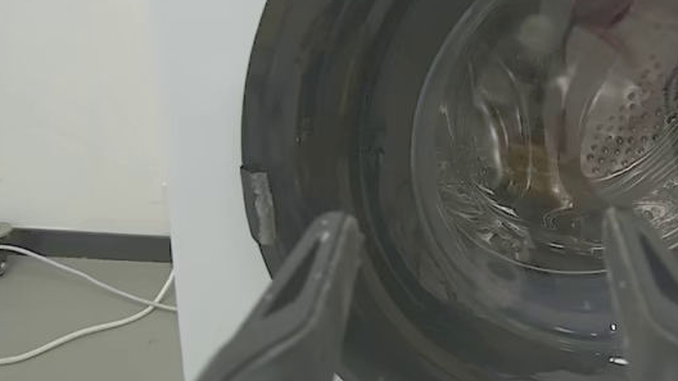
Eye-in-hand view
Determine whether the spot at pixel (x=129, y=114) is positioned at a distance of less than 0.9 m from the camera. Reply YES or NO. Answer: NO.
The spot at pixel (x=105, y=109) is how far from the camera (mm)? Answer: 1147 mm.
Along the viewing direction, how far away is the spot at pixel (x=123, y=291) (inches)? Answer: 46.5 in.
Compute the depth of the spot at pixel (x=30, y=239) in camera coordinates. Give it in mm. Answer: 1290 mm.
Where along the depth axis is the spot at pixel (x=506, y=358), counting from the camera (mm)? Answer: 469 mm.
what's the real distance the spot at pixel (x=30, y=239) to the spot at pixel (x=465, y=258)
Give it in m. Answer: 1.034 m.
